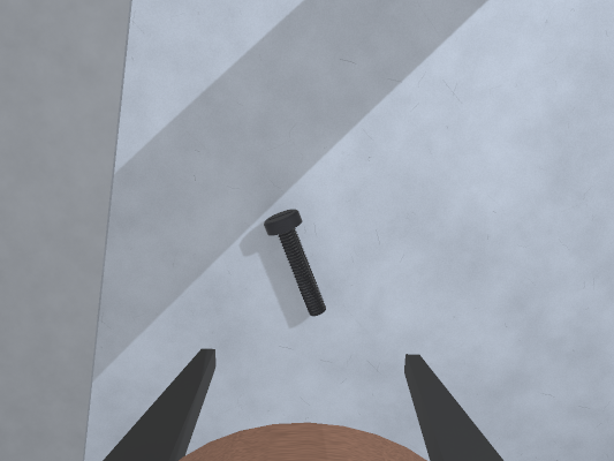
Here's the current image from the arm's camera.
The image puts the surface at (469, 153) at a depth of 28.1 cm.
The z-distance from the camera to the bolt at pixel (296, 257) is 28.2 cm.
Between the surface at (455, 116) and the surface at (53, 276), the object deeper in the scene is the surface at (53, 276).
